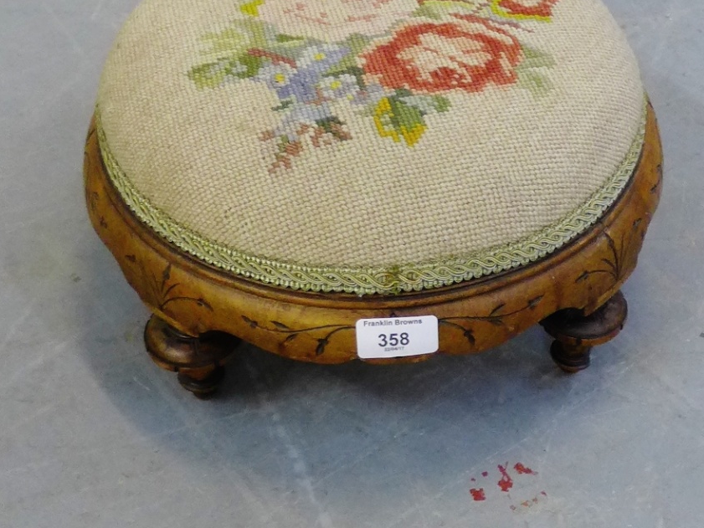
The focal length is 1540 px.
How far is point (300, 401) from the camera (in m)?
0.942
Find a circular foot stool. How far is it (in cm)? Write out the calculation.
Location: (373, 152)
Edges: (84, 161), (658, 148)
Size in pixels = sqrt((658 - 84)**2 + (161 - 148)**2) = 574 px
Physical size ~ 31.2 cm
Depth = focal length * physical size / size in pixels = 1540 * 31.2 / 574 = 83.7 cm
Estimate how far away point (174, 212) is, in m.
0.825
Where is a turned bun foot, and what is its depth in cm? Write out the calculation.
Location: (190, 356)
Edges: (144, 333), (224, 372)
Size in pixels = sqrt((224 - 144)**2 + (372 - 333)**2) = 89 px
Physical size ~ 5.2 cm
Depth = focal length * physical size / size in pixels = 1540 * 5.2 / 89 = 90.0 cm
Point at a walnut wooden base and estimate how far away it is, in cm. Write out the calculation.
Location: (331, 317)
Edges: (143, 300), (624, 279)
Size in pixels = sqrt((624 - 143)**2 + (300 - 279)**2) = 481 px
Physical size ~ 26.2 cm
Depth = focal length * physical size / size in pixels = 1540 * 26.2 / 481 = 83.9 cm
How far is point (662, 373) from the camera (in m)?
0.952
